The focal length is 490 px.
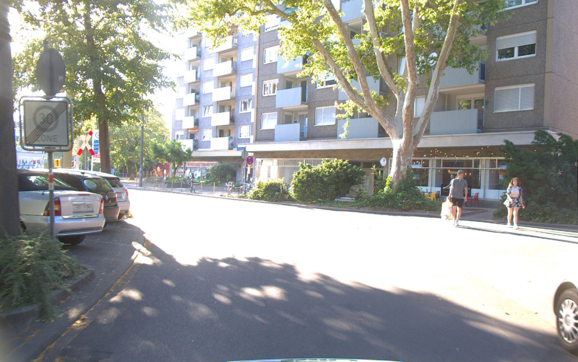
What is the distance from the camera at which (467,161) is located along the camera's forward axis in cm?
3482

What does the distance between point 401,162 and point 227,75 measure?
3652 cm

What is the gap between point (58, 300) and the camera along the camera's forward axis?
5425 millimetres

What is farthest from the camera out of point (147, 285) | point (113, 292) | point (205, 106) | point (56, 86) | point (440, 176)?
point (205, 106)

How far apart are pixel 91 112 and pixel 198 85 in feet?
157

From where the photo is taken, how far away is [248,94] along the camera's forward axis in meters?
54.0

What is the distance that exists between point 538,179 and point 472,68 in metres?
6.21

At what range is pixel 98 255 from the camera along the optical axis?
29.1 ft

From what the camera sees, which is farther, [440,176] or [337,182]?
[440,176]

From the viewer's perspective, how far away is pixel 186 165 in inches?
2486

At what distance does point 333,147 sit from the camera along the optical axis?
115 feet

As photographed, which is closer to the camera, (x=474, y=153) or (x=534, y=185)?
(x=534, y=185)

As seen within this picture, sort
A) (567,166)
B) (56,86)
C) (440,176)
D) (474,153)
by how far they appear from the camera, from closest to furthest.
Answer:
1. (56,86)
2. (567,166)
3. (474,153)
4. (440,176)

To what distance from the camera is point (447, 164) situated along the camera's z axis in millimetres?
30023

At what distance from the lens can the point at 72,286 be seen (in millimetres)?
5946

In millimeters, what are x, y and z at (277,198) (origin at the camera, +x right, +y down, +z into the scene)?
(-993, 1177, 29748)

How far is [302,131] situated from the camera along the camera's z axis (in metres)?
41.1

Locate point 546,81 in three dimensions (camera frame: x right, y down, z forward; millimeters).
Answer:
(13530, -4905, 26019)

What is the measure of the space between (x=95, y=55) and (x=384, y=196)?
45.9ft

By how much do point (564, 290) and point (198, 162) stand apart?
58.1 m

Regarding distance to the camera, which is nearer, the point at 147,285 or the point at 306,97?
the point at 147,285

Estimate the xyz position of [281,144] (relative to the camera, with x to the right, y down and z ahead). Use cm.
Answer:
(-97, -256, 3925)

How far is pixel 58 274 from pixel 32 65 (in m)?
14.5
